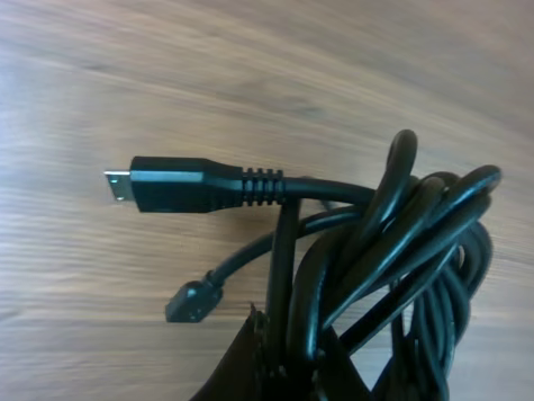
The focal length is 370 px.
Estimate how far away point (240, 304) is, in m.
0.189
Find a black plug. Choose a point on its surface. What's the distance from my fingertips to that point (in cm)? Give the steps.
Where the fingertips would meet: at (284, 333), depth ≈ 9.5 cm
Black plug: at (196, 299), depth ≈ 17.2 cm
Forward = object depth - fingertip depth = 17.2 - 9.5 = 7.7 cm
Right of the fingertips ≈ -4.3 cm
Down from the fingertips ≈ 1.1 cm
Straight-line distance = sqrt(forward^2 + right^2 + down^2) = sqrt(7.7^2 + (-4.3)^2 + 1.1^2) = 8.9 cm
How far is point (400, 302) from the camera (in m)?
0.107
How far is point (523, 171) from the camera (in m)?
0.288
